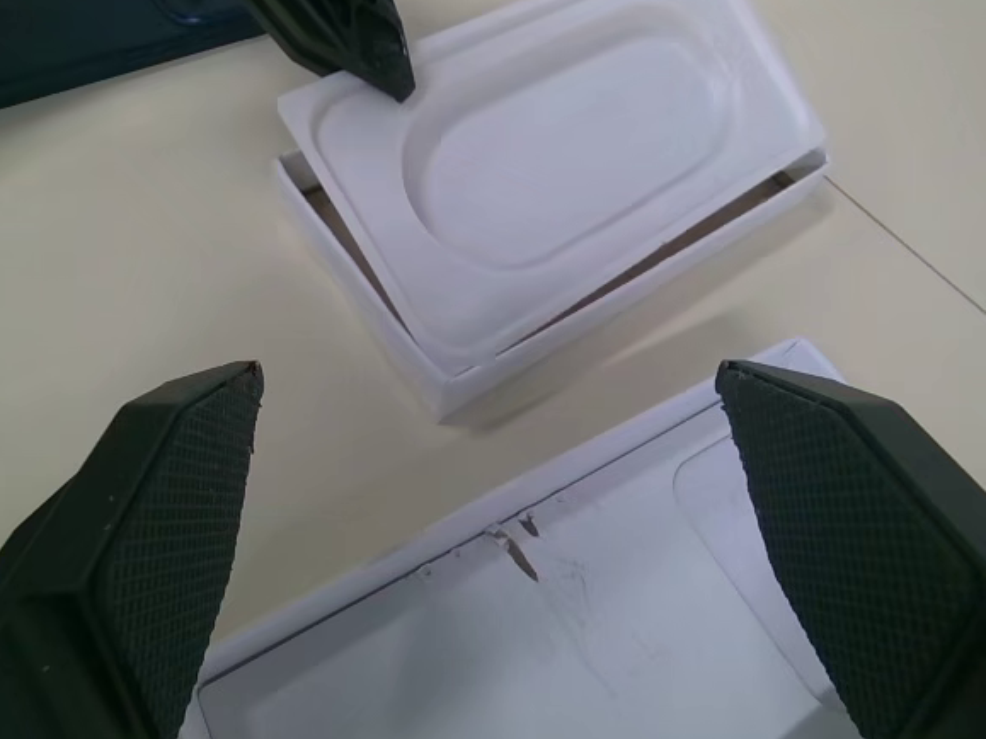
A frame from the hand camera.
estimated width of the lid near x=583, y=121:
8.6 cm
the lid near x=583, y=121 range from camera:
20.9 cm
